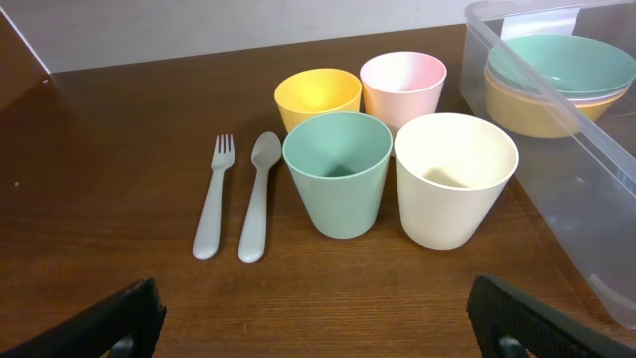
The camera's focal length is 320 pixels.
Prompt: how far left-right is the white fork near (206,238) relative to the hand
Round it.
Response: Just about 0.10 m to the left.

Prompt: Aligning with the yellow cup near (321,90). Lateral correction? Vertical correction? Round it.
Response: That's 0.00 m to the right and 0.01 m up.

Prompt: what correction lines the end effector up with the pink cup near (402,76)? horizontal and vertical
Round it.
Response: Adjust 0.08 m to the right and 0.02 m up.

Prompt: gripper pushed 0.072 m where it points... still short of the white fork? Return a boolean.
Response: True

